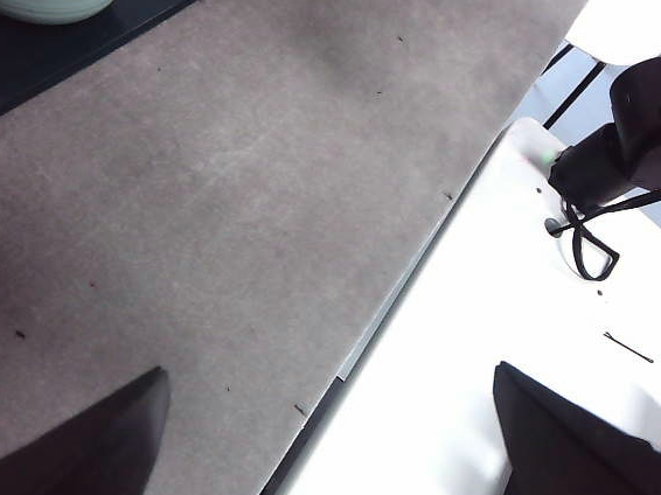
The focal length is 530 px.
Q1. Distance from camera to point <154, 91> minus distance to point <122, 434>: what is it? Roughly is fine. Don't use digits.
A1. twenty-six centimetres

Q2. Point <108, 472> and point <90, 295>: which of them is farther from the lens?
A2. point <90, 295>

Q3. Point <412, 231> further away than point <269, 311>? True or false?
A3. true

Q4. How far is point <503, 248> from me, looking through this camera? Roughly is fine. Don't use digits.
A4. forty-four centimetres

